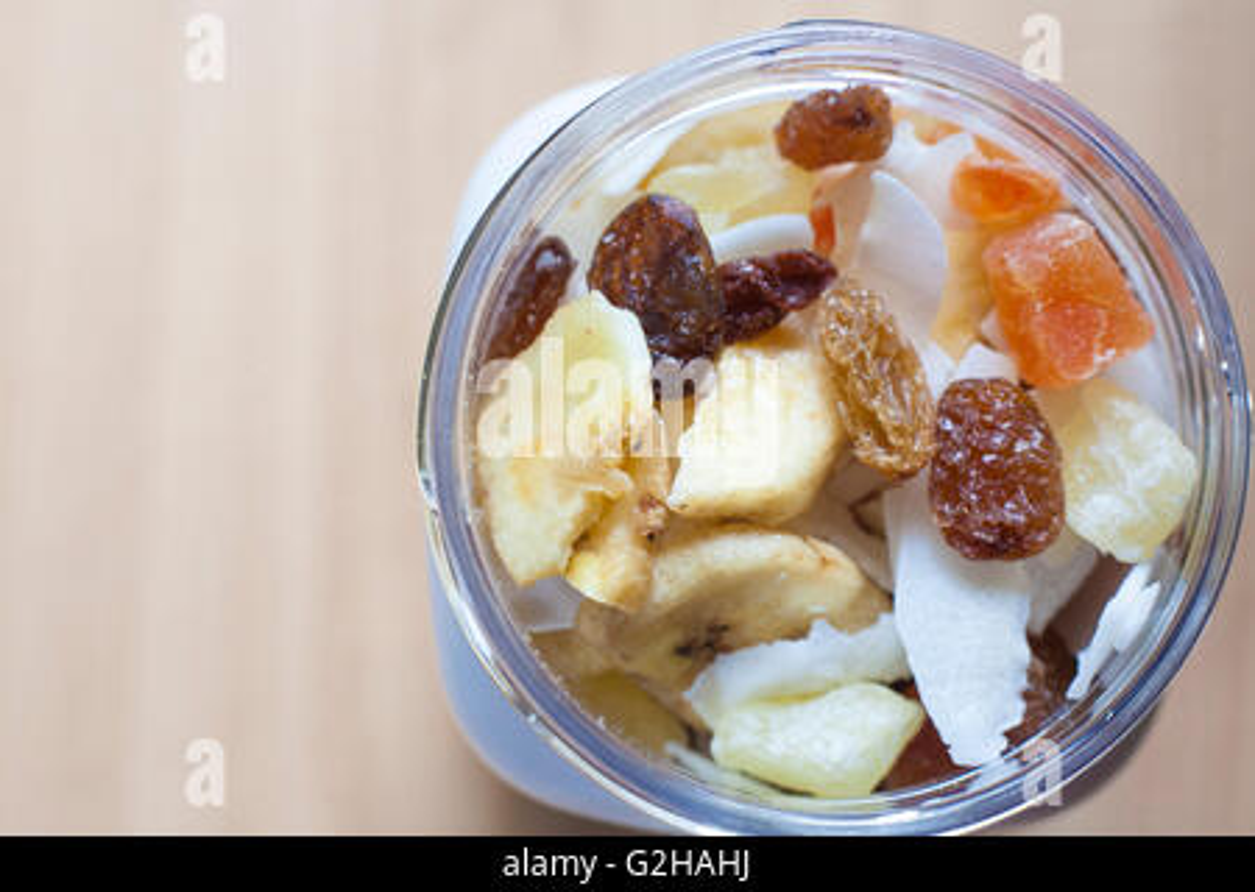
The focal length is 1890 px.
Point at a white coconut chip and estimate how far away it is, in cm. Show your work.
Pixel: (957, 628)
Edges: (910, 480), (997, 754)
Apparent size = sqrt((997 - 910)**2 + (754 - 480)**2) = 287 px
Physical size ~ 2.6 cm
Depth = focal length * physical size / apparent size = 1890 * 2.6 / 287 = 17.1 cm
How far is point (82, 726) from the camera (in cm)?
22.4
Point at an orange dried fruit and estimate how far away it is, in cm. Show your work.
Pixel: (1063, 299)
Edges: (1022, 227), (1100, 369)
Apparent size = sqrt((1100 - 1022)**2 + (369 - 227)**2) = 162 px
Physical size ~ 1.5 cm
Depth = focal length * physical size / apparent size = 1890 * 1.5 / 162 = 17.5 cm
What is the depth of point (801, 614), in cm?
17.1
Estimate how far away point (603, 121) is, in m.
0.176
